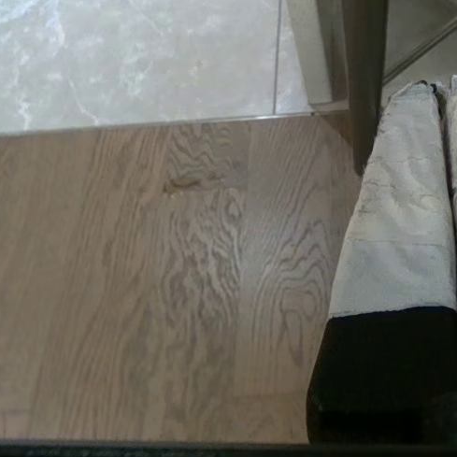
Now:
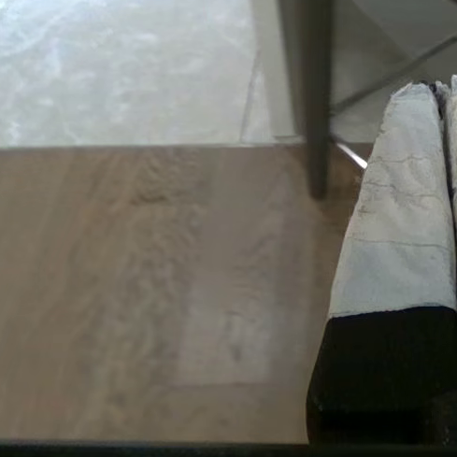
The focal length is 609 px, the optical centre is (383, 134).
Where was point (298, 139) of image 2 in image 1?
[336, 106]
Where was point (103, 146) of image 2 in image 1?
[123, 125]
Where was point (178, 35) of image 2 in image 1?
out of view
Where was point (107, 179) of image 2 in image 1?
[133, 164]
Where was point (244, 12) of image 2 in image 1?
out of view
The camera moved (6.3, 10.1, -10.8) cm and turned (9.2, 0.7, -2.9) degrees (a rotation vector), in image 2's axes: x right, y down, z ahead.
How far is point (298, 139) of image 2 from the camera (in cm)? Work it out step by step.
Same point in image 1: (336, 106)
Lens distortion: small
Without the rotation = (336, 106) rotated by (-9.2, -0.7, 2.9) degrees = (327, 202)
Parallax in y = 202 − 139 = 63 px
Pixels from centre = 202 − 134 = 68 px
Depth = (focal length × move down − pixels from centre × move ahead) ÷ parallax = (609 × 10.1 − 68 × (-10.8)) ÷ 63 = (6150.9 − (-734.4)) ÷ 63 = 6885.3 ÷ 63 = 109.3 cm
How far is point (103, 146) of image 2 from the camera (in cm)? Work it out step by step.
Same point in image 1: (123, 125)
Lens distortion: small
Without the rotation = (123, 125) rotated by (-9.2, -0.7, 2.9) degrees = (110, 210)
Parallax in y = 210 − 146 = 64 px
Pixels from centre = 210 − 134 = 76 px
Depth = (focal length × move down − pixels from centre × move ahead) ÷ parallax = (609 × 10.1 − 76 × (-10.8)) ÷ 64 = (6150.9 − (-820.8)) ÷ 64 = 6971.7 ÷ 64 = 108.9 cm
